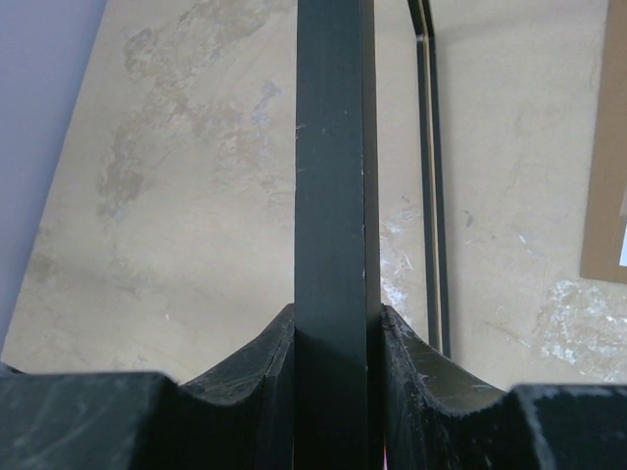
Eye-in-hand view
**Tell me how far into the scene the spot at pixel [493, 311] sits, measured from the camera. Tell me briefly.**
About 39.9 cm from the camera.

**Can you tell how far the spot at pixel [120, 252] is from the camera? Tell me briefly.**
Looks like 60.9 cm.

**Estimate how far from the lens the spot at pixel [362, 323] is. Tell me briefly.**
Roughly 10.6 cm from the viewpoint.

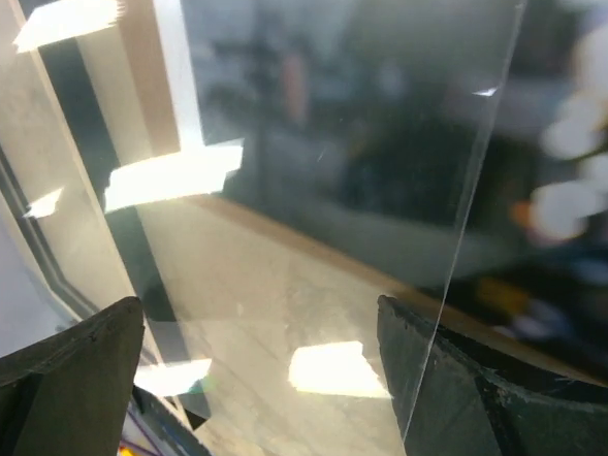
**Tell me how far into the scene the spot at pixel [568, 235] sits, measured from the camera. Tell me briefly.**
About 10.1 cm from the camera.

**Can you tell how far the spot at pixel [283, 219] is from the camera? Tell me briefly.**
Looks like 17.0 cm.

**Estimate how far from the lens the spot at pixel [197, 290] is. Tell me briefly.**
Roughly 26.6 cm from the viewpoint.

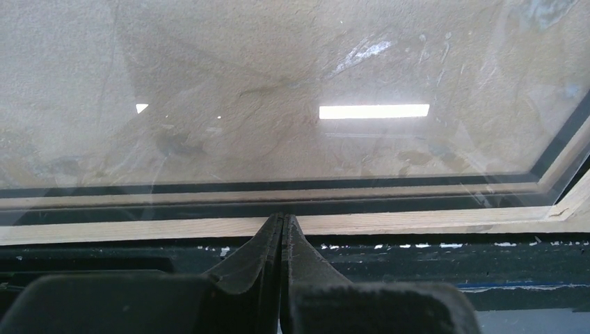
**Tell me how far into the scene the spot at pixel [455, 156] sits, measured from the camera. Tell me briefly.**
About 15.8 cm from the camera.

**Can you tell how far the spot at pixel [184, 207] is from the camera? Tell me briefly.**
Looks like 15.5 cm.

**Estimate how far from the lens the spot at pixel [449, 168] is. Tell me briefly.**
Roughly 16.3 cm from the viewpoint.

